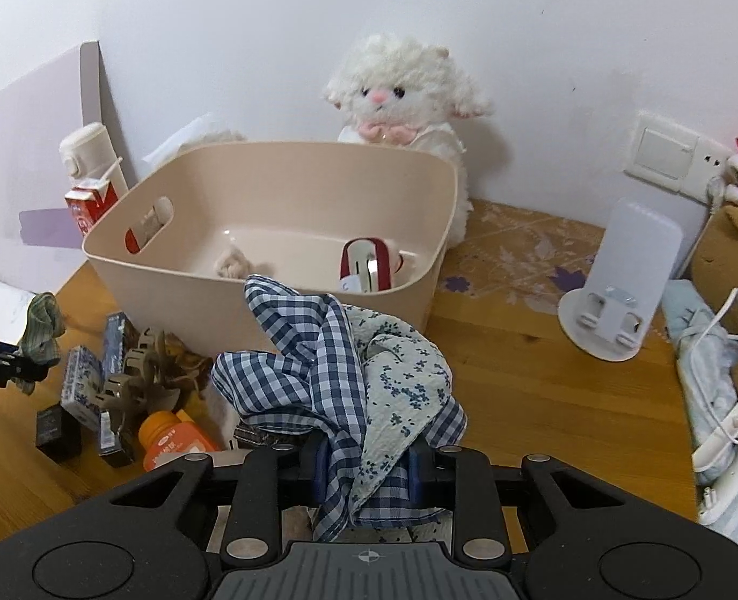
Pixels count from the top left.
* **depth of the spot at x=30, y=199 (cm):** 75.6
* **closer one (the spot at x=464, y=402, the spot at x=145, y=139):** spot at x=464, y=402
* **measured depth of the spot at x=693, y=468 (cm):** 22.5
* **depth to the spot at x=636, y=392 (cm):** 28.1
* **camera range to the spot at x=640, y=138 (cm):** 35.1
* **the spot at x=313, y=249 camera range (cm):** 41.2
